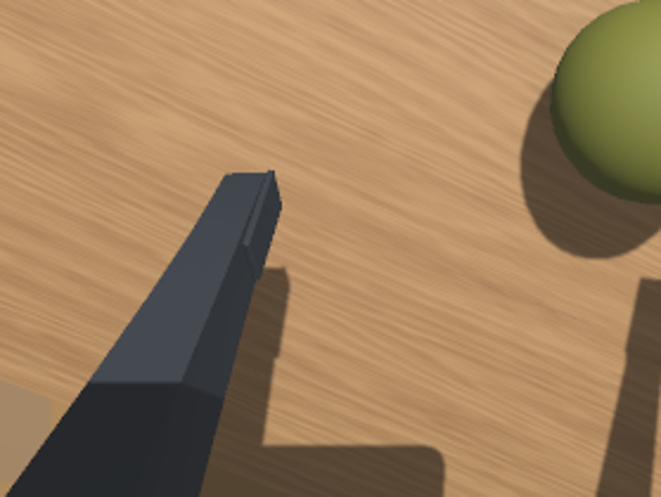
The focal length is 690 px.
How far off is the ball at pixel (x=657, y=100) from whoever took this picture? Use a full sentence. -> Along the camera's viewing axis, the ball at pixel (x=657, y=100) is 4.5 inches out.
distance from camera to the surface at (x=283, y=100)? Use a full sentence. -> The range from the camera to the surface at (x=283, y=100) is 6.5 inches.
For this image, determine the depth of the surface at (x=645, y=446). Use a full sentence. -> The image puts the surface at (x=645, y=446) at a depth of 7.3 inches.
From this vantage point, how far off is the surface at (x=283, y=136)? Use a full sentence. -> The camera depth at the surface at (x=283, y=136) is 6.6 inches.
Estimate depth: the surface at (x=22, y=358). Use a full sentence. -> The surface at (x=22, y=358) appears at a camera distance of 7.8 inches.
